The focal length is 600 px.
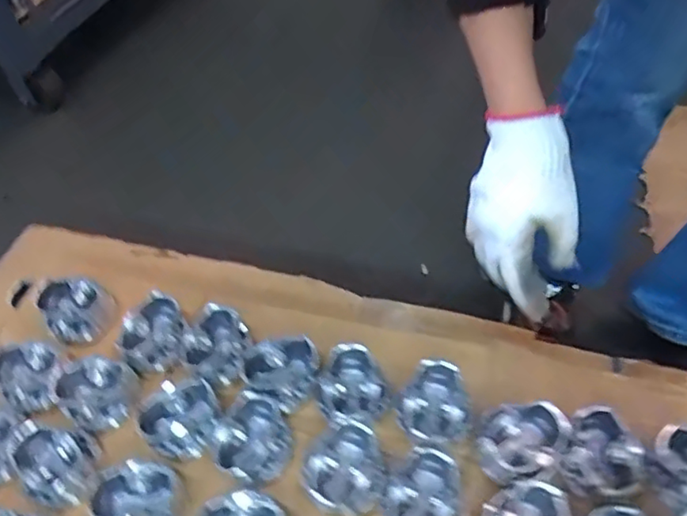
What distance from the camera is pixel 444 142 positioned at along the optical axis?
192.3 centimetres

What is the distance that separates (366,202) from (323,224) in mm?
154

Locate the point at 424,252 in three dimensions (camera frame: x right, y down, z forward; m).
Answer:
(0.267, -0.017, 1.980)

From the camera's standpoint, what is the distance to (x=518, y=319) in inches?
33.42

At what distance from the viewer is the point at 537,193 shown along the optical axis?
0.453 meters

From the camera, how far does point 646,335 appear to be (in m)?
0.883

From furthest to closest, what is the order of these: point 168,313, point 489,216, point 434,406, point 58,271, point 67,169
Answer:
point 67,169
point 58,271
point 168,313
point 434,406
point 489,216

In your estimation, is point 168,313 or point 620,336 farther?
point 620,336

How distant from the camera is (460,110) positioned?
1.906m

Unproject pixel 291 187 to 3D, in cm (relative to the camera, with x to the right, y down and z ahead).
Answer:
(-15.8, -21.3, 182.7)

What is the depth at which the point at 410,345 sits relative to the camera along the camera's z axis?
26.06 inches

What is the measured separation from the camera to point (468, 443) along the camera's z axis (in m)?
0.567

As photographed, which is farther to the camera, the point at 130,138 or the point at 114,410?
the point at 130,138

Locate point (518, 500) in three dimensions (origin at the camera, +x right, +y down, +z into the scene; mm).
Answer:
(149, 207, 514)

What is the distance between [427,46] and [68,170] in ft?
3.468

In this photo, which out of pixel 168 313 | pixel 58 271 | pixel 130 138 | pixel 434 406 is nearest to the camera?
pixel 434 406

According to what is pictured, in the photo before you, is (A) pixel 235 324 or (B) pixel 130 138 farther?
(B) pixel 130 138

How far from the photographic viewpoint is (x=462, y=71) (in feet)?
6.124

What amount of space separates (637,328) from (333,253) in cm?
110.1

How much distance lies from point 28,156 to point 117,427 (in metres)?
0.879

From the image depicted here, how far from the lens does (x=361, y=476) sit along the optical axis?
1.755ft

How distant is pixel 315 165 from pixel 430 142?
395 millimetres

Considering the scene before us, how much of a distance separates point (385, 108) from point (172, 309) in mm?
1273
